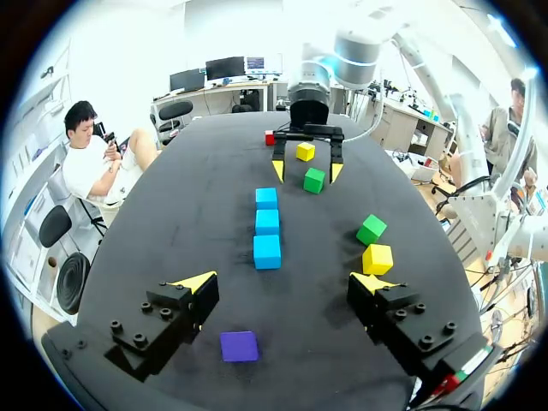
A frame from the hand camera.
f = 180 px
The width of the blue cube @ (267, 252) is 30 millimeters.
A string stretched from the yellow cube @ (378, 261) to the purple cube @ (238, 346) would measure 177 millimeters.
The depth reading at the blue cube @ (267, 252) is 198 millimeters.
